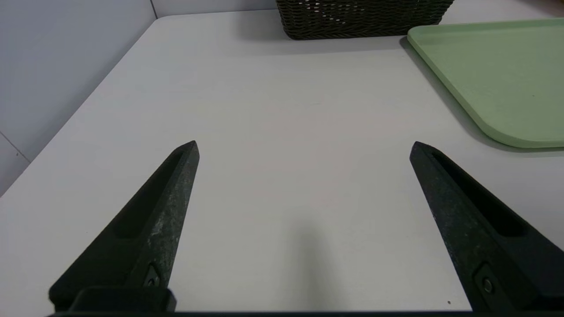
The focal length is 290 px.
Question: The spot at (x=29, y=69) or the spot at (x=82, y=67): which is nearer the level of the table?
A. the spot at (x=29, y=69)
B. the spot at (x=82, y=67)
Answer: B. the spot at (x=82, y=67)

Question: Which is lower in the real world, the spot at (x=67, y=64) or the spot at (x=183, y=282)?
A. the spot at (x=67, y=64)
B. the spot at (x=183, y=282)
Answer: B. the spot at (x=183, y=282)

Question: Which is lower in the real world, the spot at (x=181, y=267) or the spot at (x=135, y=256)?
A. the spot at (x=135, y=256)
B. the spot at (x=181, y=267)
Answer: B. the spot at (x=181, y=267)

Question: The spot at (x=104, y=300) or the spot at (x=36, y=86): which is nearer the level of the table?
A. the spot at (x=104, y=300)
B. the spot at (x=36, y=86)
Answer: B. the spot at (x=36, y=86)

